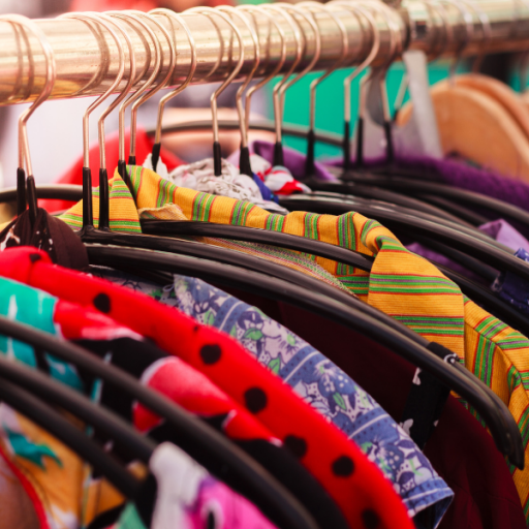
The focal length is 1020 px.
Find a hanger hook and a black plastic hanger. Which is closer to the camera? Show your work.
Hanger hook: pixel (85, 125), depth ≈ 48.2 cm
Black plastic hanger: pixel (335, 314), depth ≈ 43.4 cm
Depths: 43.4 < 48.2
Closer to the camera: black plastic hanger
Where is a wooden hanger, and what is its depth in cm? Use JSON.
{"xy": [480, 137], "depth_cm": 73.5}
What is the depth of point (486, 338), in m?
0.489
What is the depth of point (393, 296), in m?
0.484
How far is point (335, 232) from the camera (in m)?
0.500
